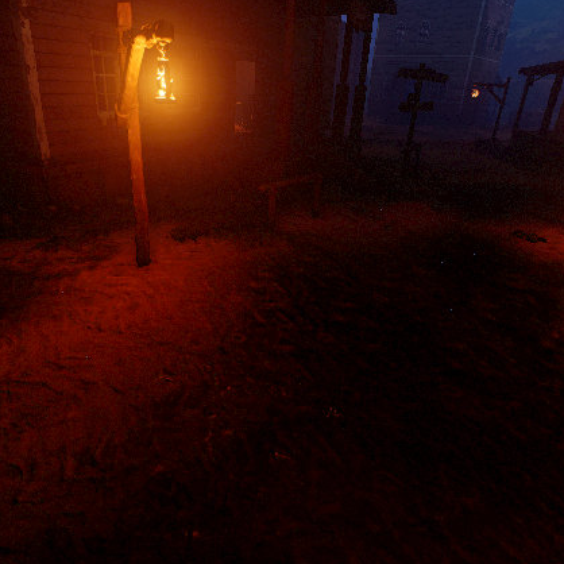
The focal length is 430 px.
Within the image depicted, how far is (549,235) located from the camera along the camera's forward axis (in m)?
9.23

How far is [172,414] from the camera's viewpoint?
364 centimetres

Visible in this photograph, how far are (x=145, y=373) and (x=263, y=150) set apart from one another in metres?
8.49

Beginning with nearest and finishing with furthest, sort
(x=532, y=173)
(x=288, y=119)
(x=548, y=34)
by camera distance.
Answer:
(x=288, y=119), (x=532, y=173), (x=548, y=34)

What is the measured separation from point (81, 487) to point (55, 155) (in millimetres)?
6845

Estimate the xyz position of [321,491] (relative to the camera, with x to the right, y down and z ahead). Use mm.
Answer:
(273, 1485, 3053)

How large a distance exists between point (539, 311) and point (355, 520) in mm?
4409

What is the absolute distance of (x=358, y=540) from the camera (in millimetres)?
2740

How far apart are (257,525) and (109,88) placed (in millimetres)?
24580

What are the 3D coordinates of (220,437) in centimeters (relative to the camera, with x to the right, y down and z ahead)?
(-50, 126, 344)

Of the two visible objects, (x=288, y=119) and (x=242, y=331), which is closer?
(x=242, y=331)

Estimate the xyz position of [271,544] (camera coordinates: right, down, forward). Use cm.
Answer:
(-7, 164, 267)

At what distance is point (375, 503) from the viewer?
300 centimetres

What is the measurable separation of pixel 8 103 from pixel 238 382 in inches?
278

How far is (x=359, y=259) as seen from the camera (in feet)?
23.9

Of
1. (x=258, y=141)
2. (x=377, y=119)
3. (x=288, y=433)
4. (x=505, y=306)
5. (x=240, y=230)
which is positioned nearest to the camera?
(x=288, y=433)

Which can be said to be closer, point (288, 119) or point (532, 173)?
point (288, 119)

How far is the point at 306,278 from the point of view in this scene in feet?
21.2

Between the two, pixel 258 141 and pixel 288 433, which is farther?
pixel 258 141

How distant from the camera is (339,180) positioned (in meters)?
11.9

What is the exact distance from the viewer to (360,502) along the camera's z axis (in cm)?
300

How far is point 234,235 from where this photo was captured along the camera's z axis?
7.72 metres

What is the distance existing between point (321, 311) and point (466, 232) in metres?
5.01
